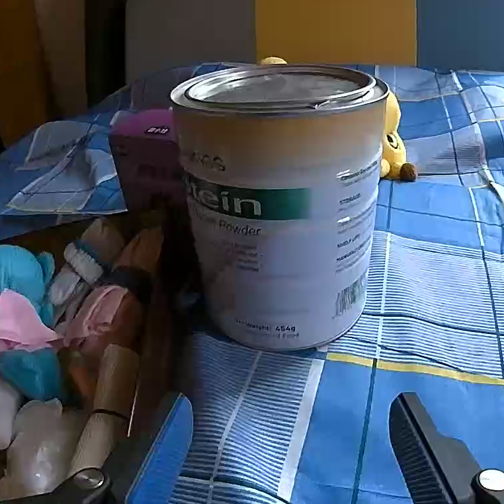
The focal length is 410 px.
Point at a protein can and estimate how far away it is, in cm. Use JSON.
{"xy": [278, 145], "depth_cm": 18.1}
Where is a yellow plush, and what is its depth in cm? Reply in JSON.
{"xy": [392, 163], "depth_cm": 46.1}
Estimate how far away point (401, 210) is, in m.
0.401
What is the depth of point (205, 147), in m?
0.192
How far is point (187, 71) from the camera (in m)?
0.679
